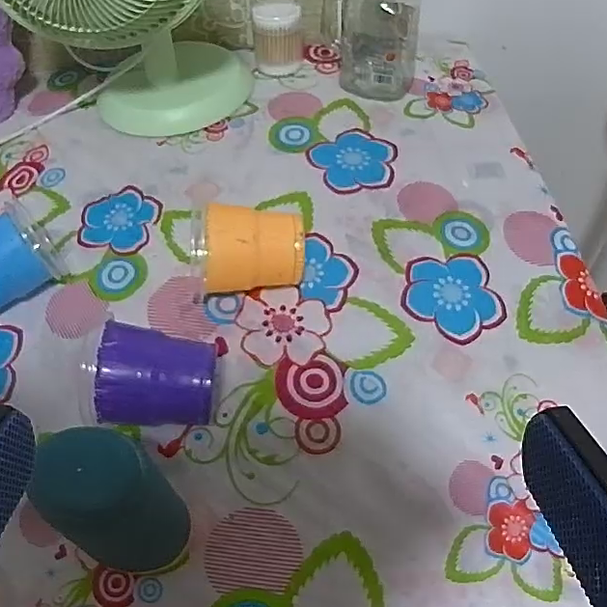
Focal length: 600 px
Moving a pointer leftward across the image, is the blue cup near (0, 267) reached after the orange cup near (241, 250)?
Yes.
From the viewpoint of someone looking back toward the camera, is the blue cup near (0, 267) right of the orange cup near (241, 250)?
Yes.
